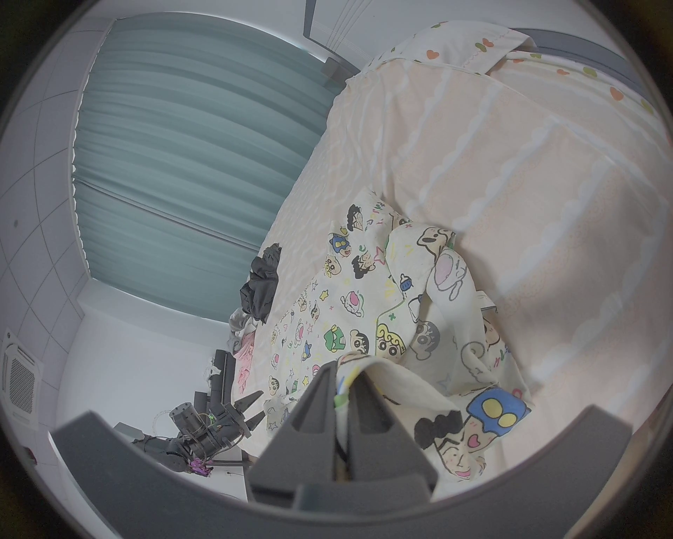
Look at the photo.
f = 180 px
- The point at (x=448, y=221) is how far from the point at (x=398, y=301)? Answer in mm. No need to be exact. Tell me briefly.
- My estimate is 112 millimeters.
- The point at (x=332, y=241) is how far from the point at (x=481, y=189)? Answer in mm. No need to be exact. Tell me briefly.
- My estimate is 252 millimeters.
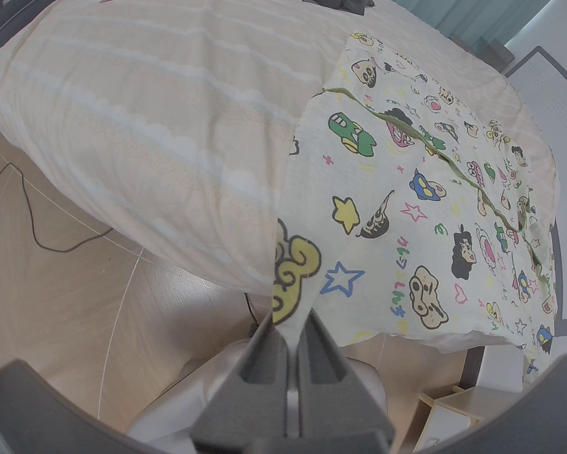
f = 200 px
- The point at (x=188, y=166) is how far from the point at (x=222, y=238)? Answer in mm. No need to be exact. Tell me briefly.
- My estimate is 63 millimeters.
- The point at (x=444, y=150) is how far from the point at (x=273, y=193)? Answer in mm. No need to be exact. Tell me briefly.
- My estimate is 240 millimeters.
